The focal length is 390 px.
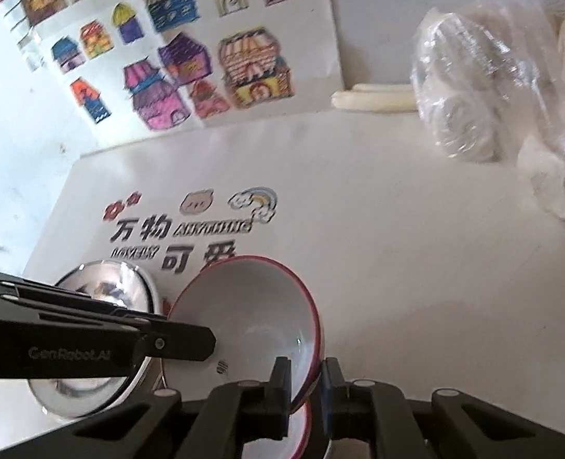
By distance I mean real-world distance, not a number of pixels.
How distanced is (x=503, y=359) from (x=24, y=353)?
27.0cm

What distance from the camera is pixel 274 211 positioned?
1.212ft

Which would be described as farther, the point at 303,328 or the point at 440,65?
the point at 440,65

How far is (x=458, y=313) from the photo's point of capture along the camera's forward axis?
25.4cm

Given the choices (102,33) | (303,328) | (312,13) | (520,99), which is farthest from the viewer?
(102,33)

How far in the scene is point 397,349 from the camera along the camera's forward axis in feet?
0.834

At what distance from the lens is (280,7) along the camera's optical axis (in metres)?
0.358

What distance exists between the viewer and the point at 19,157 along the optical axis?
0.586 m

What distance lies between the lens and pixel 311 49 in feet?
1.289

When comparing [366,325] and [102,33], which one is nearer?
[366,325]

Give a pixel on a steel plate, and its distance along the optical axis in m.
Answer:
[102, 285], 0.350 m

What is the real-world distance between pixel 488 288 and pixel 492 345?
0.149ft

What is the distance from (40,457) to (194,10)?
0.428 metres

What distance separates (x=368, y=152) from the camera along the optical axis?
380 mm

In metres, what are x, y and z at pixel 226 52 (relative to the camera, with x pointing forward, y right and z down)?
(0.410, -0.065, -0.206)

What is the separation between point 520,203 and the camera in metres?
0.291

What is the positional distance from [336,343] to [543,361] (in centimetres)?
15.4

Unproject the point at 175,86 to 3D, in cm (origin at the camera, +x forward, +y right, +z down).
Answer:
(45.4, -13.7, -18.4)
